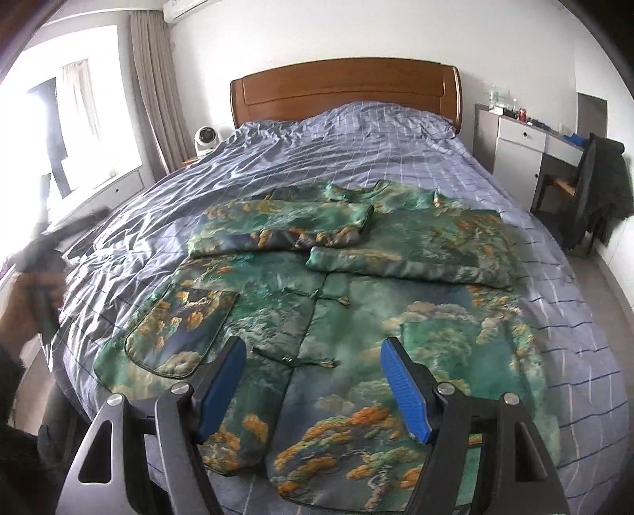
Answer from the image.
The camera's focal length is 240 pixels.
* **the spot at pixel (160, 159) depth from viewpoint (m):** 1.90
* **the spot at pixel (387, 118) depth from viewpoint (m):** 1.20
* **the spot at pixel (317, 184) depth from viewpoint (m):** 0.59
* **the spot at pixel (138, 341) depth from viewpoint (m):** 0.25
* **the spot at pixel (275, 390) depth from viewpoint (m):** 0.20
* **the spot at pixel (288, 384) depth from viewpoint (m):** 0.21
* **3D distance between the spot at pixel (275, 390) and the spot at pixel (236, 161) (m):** 1.11
